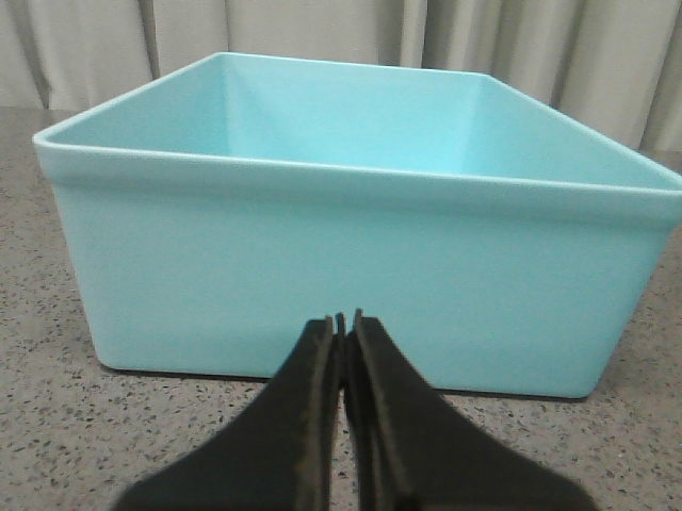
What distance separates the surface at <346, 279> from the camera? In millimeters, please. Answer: Somewhere near 198 millimeters.
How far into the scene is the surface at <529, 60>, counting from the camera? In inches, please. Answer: Around 25.9 inches.
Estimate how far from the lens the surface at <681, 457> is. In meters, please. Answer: It's 0.206 meters away.
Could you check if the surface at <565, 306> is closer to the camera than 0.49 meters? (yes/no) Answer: yes
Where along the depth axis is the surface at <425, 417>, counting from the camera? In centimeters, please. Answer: The camera is 7.6 centimeters from the surface at <425, 417>.
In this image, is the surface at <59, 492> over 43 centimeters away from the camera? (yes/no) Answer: no
